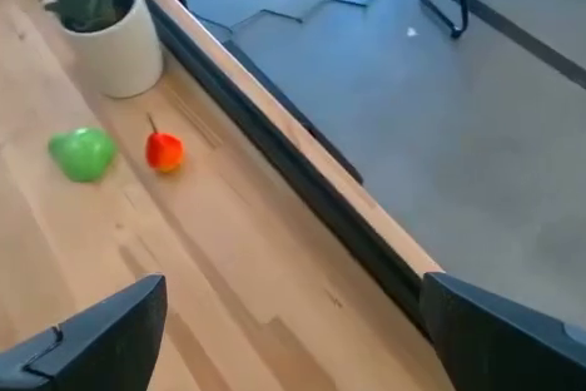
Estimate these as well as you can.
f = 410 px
**Question:** Looking at the image, are the gripper's fingertips to the left or to the right of the green fruit seen at (82, 148)?
**Answer:** right

**Question:** If the gripper's fingertips can travel only 24 inches, is the small potted plant within reach?
**Answer:** yes

**Question:** Answer down or up: on screen, which way is the small potted plant from the green fruit seen at (82, 148)?
**Answer:** up

